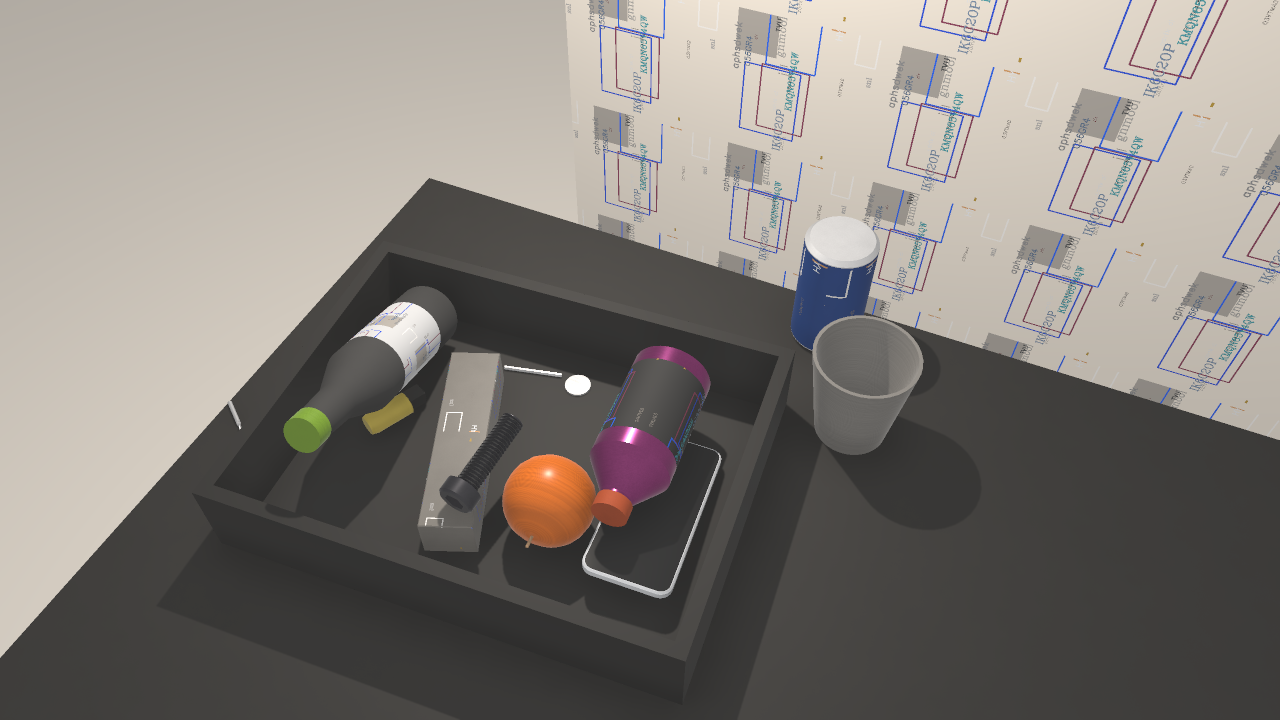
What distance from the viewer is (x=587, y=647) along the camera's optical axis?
2.467 ft

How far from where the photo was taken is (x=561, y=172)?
2.125 metres

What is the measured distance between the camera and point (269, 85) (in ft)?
7.609

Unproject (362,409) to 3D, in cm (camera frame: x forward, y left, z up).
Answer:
(83.4, 22.2, -4.0)

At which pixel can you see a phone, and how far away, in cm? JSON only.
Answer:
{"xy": [656, 530], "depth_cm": 83.5}

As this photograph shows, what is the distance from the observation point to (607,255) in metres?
1.078

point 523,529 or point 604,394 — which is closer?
point 523,529

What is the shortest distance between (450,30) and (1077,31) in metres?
1.688

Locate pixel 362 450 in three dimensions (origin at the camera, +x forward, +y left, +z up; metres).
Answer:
(0.914, 0.244, -0.079)

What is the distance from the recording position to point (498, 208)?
3.691 ft

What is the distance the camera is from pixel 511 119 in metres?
2.239

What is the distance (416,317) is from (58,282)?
133.7 cm

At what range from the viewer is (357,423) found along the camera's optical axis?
93.3 cm

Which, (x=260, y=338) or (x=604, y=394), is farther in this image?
(x=260, y=338)

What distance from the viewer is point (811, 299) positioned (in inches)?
37.12

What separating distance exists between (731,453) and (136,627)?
49.9 cm

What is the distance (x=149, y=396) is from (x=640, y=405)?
1230 mm

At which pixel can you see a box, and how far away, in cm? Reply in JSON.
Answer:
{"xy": [457, 448], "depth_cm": 86.8}

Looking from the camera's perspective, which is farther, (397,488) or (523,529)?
(397,488)
